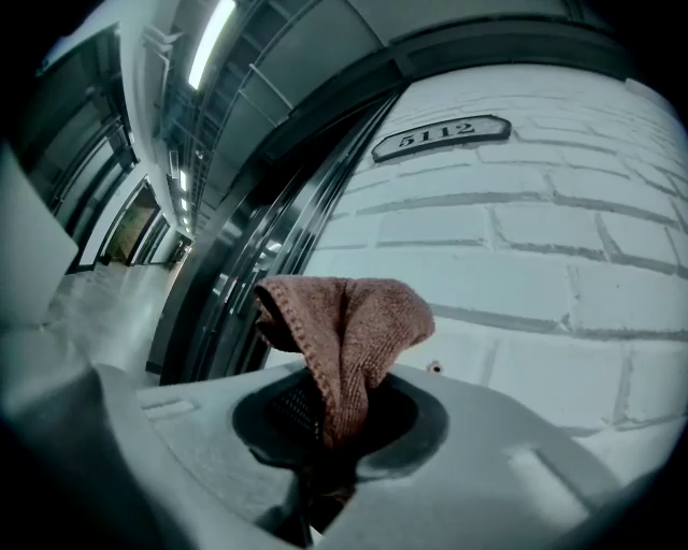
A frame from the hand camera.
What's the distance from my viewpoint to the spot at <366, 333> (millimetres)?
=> 77 mm.
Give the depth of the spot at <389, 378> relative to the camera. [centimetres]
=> 7.6 cm.
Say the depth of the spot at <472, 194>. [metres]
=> 0.142 m.
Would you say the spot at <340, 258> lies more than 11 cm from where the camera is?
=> Yes.
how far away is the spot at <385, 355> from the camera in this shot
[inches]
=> 3.0 in.
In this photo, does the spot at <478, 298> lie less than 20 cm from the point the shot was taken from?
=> Yes.
